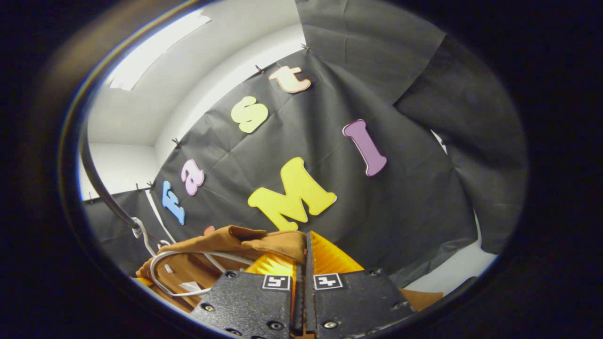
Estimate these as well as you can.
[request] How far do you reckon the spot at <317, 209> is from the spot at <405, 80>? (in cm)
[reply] 74.9 centimetres
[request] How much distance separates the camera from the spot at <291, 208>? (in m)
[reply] 0.659 metres
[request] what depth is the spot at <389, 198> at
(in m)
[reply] 0.607 metres
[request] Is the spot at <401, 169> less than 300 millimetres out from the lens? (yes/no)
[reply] no
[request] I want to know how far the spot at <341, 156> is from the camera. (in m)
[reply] 0.645 metres
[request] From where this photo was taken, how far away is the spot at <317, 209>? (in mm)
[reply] 643 millimetres
